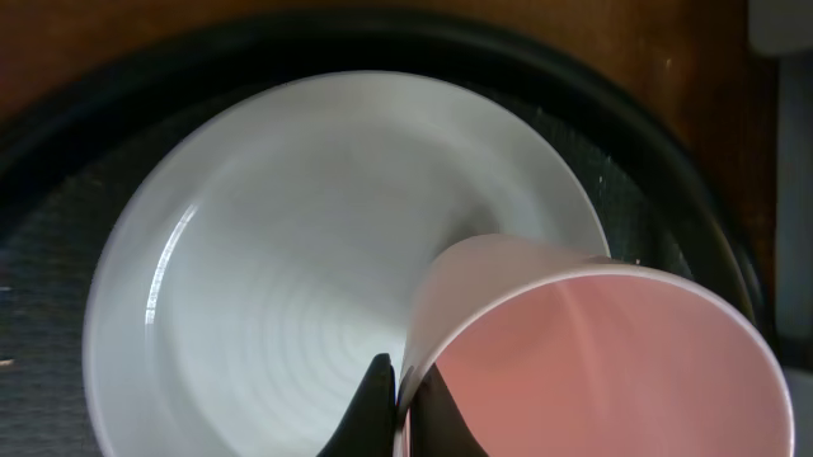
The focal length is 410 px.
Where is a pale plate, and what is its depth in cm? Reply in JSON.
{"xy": [288, 221], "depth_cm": 15.5}
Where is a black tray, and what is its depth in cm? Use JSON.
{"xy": [83, 146], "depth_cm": 13.4}
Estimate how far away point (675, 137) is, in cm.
17.4
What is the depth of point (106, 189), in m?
0.143
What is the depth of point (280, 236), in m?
0.155
